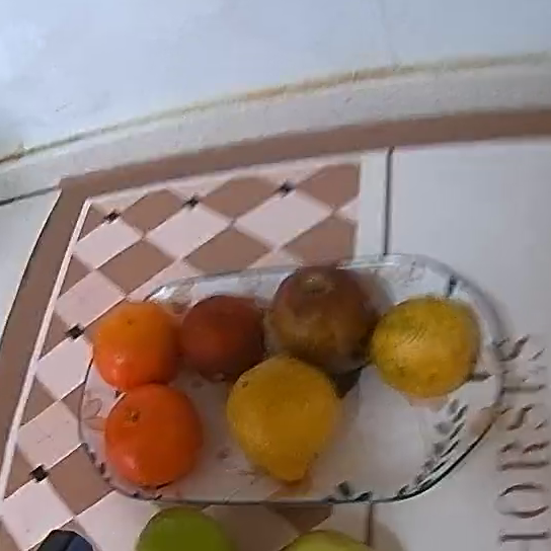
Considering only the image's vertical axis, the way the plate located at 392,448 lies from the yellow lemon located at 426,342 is down.
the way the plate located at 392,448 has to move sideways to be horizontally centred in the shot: left.
